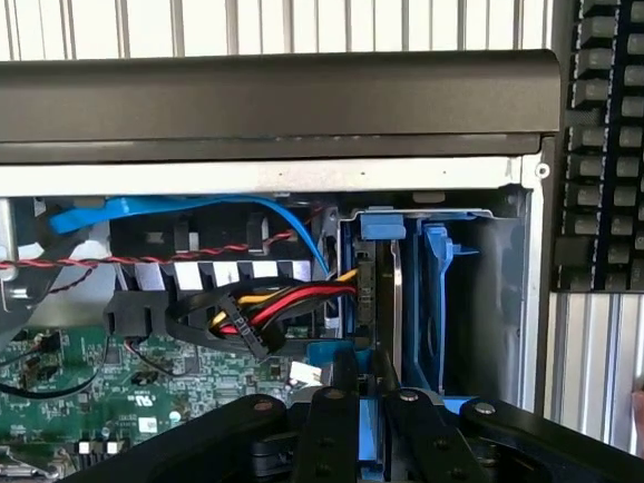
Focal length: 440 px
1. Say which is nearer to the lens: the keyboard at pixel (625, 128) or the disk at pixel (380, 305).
The closer one is the disk.
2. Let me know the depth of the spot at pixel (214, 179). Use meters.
0.153m from the camera.
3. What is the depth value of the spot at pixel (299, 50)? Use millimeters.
The camera is 319mm from the spot at pixel (299, 50).
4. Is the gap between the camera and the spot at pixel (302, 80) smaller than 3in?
No
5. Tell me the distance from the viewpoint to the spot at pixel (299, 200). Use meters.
About 0.183m.
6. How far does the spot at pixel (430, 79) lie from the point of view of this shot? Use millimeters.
147mm or so.
